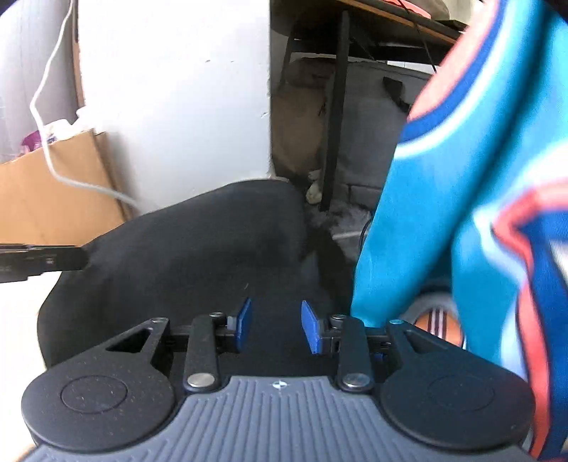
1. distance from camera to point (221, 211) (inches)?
9.8in.
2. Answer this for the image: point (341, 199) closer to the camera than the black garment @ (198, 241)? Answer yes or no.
No.
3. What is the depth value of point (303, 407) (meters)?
0.049m.
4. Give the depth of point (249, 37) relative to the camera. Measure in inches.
8.2in.
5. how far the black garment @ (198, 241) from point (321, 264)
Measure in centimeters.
10.9cm.
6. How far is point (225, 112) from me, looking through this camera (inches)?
10.1in.
